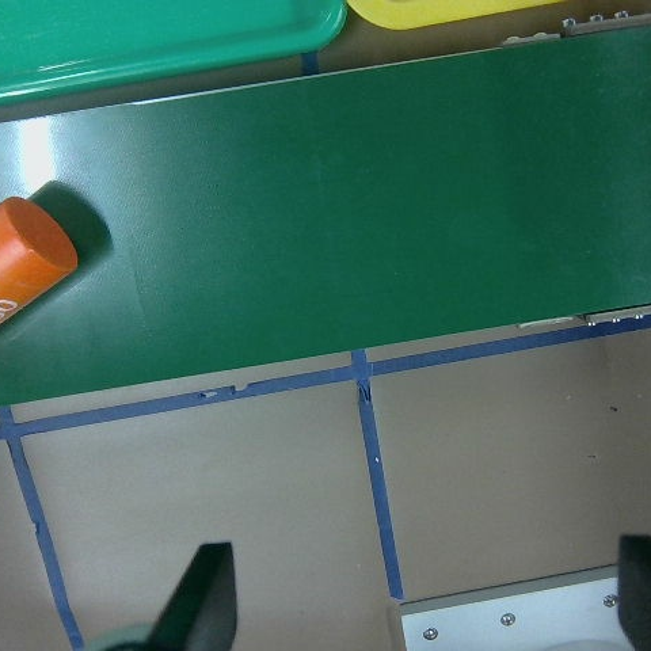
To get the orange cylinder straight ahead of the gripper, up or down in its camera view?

Looks like up.

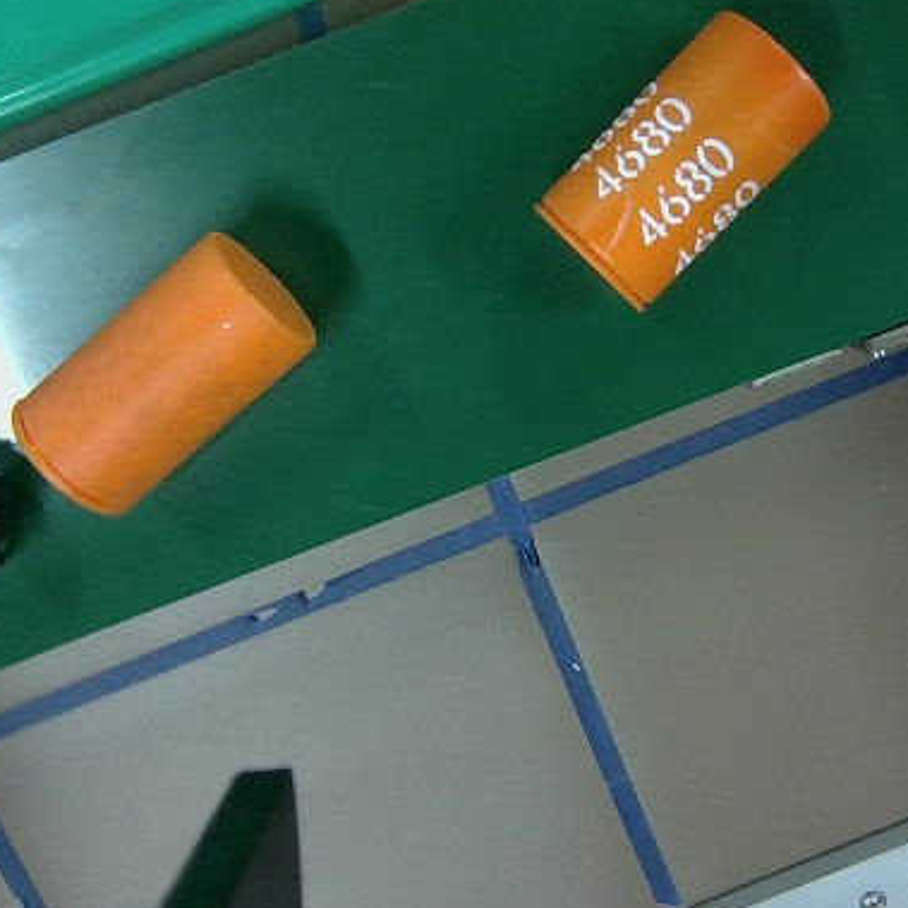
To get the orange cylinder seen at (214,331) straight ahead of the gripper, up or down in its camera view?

Looks like up.

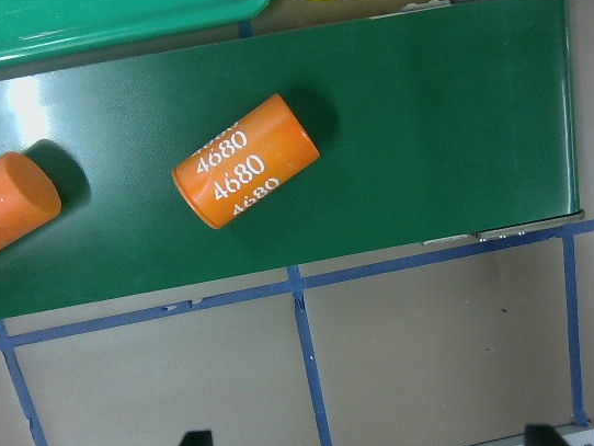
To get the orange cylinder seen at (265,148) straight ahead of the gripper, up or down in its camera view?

Looks like up.

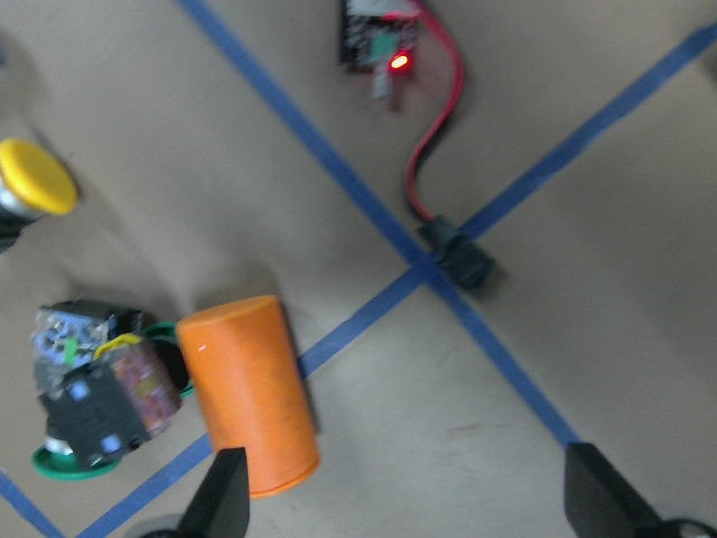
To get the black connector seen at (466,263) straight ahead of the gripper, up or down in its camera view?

Looks like up.

